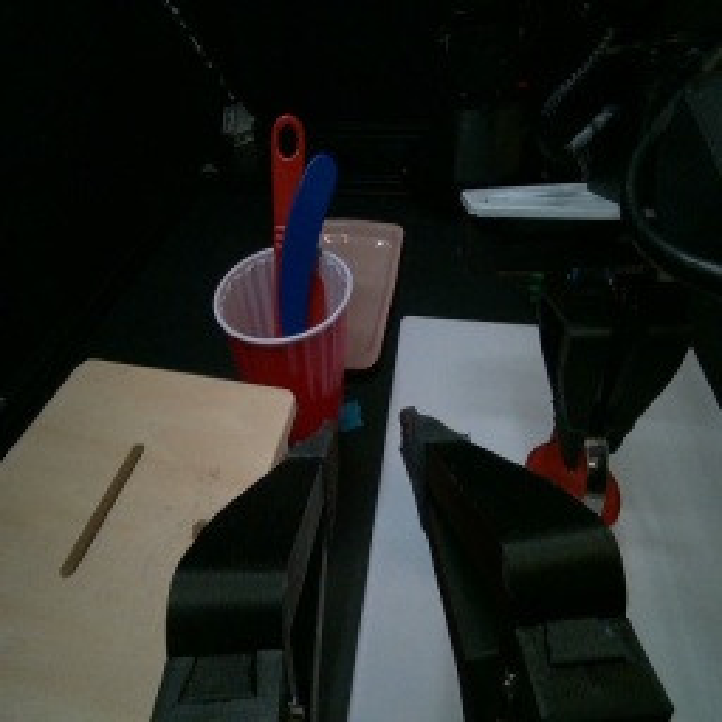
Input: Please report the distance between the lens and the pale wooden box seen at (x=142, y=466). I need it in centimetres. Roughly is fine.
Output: 22 cm
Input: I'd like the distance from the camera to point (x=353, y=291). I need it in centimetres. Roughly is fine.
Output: 49 cm
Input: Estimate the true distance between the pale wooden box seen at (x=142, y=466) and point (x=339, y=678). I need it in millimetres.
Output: 142 mm
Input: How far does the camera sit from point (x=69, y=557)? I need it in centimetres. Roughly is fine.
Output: 19 cm
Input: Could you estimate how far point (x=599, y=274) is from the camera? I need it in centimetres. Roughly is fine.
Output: 21 cm
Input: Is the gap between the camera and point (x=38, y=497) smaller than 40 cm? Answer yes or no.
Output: Yes
